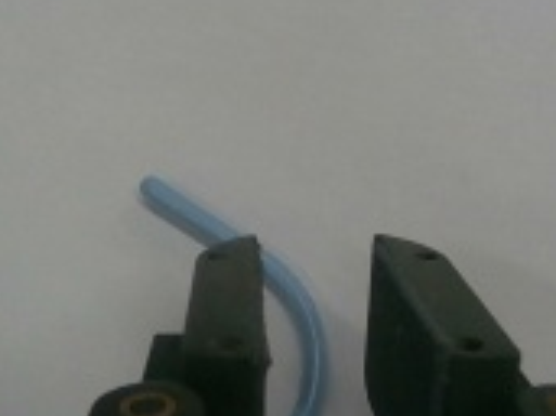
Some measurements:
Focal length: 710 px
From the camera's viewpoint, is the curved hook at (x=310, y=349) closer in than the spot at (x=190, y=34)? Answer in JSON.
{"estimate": true}
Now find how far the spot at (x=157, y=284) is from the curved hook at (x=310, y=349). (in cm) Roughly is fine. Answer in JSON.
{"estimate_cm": 3}
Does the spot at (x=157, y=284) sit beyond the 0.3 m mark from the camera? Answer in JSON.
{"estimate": false}
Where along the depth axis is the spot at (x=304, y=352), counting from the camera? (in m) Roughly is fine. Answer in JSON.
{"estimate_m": 0.13}
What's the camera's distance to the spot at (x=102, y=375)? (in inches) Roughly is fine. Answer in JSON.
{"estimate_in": 5}
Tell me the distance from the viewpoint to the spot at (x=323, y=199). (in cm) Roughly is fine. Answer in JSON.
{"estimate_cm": 14}
